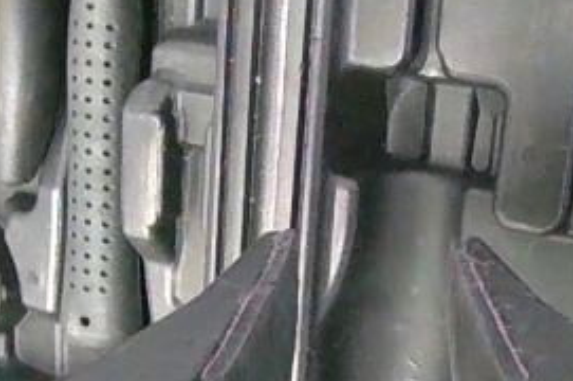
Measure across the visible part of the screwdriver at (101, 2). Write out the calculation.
Real span: about 1.7 cm
Opposite edges: (70, 2), (142, 2)
Apparent span = 142 - 70 = 72 px
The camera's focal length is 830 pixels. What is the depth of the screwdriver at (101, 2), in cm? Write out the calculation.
Depth = focal length * real span / apparent span = 830 * 1.7 / 72 = 19.6 cm
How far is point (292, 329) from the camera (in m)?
0.139
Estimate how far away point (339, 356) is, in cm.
18.4
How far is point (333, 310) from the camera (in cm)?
18.0
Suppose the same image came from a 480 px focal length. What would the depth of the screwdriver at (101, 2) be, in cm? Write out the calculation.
Depth = focal length * real span / apparent span = 480 * 1.7 / 72 = 11.3 cm
